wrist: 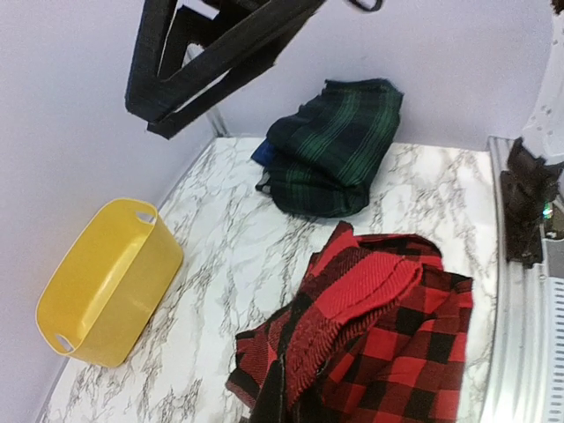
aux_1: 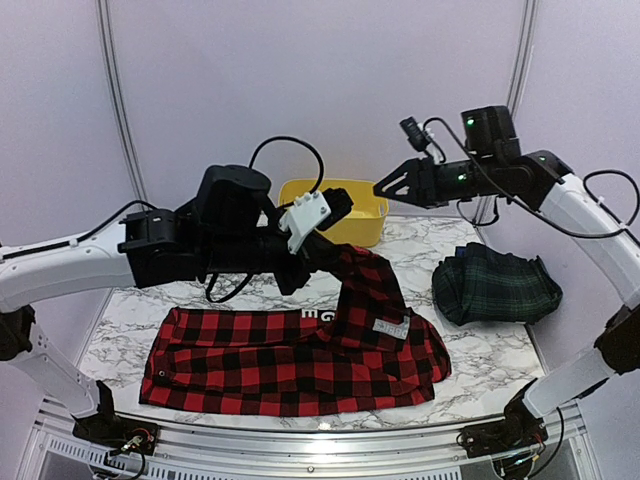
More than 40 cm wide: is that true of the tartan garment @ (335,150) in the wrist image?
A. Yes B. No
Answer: B.
